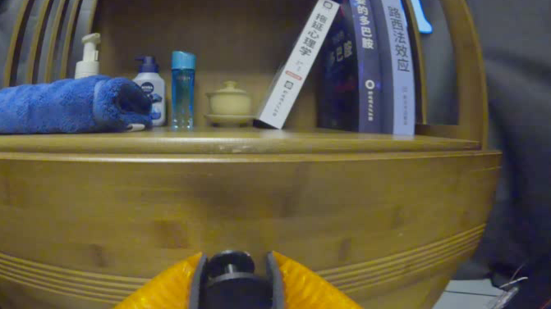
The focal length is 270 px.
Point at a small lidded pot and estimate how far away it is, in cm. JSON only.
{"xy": [229, 100], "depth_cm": 40.4}
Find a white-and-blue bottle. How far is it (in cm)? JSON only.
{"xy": [150, 84], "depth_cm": 42.2}
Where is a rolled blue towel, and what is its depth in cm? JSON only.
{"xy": [65, 106], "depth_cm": 20.2}
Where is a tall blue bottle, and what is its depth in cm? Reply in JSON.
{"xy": [182, 88], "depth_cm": 42.2}
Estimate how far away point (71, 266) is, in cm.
15.2
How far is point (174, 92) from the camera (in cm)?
42.6
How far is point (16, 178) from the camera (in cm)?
14.0
